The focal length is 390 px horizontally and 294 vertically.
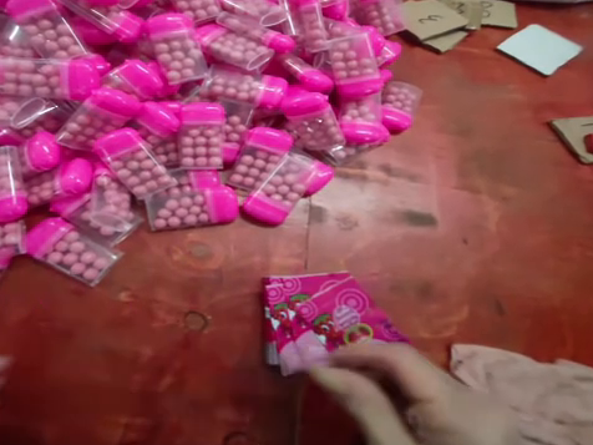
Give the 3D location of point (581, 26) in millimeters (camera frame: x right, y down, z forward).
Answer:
(366, -333, 489)

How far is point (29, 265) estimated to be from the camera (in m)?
0.285

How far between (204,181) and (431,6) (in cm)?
40.0

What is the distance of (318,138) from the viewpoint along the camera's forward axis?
0.334 metres

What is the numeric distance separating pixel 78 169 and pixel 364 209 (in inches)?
9.42

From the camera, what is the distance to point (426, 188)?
14.85 inches

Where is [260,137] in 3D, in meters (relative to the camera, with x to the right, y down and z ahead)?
(-0.029, -0.093, 0.315)

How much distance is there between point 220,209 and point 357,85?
0.619 feet

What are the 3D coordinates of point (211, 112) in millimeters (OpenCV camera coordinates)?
(-68, -116, 293)

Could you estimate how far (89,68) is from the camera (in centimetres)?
23.4

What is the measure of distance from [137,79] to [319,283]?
0.243 meters

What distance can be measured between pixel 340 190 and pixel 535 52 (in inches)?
13.24

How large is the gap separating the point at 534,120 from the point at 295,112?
279mm

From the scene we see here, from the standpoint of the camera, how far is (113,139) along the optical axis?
27.0 centimetres

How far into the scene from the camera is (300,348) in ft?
1.000

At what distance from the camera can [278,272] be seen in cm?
32.9

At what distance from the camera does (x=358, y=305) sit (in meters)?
0.321

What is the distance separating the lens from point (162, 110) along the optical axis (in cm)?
28.1
